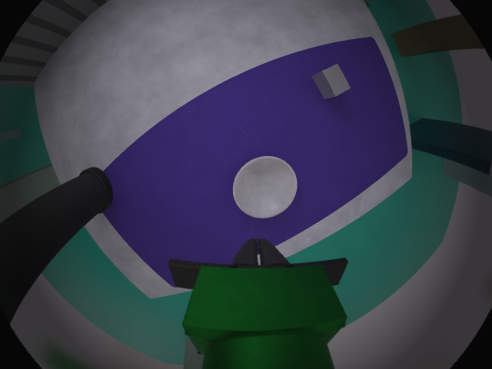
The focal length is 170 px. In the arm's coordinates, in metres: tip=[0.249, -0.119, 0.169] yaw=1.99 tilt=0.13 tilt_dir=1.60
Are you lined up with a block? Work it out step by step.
Block: at (331, 81)
Going straight down, the gripper lands at: (242, 187)
Gap right in the picture ~ 0.129 m
Gap up in the picture ~ 0.176 m
Picture right, in the arm's axes = (cos(yaw), sin(yaw)) = (cos(1.99), sin(1.99)) = (-0.407, 0.913)
Picture up, in the arm's axes = (-sin(yaw), cos(yaw)) = (-0.913, -0.407)
Move = gap right * picture right + gap up * picture up = 0.129 * (-0.407, 0.913) + 0.176 * (-0.913, -0.407) = (-0.213, 0.046) m
New position = tip + move = (0.249, -0.119) + (-0.213, 0.046) = (0.036, -0.073) m
Length of the move = sqrt((-0.213)**2 + 0.046**2) = 0.218 m
Lined up (within 0.02 m)? 0.218 >= 0.02, so no
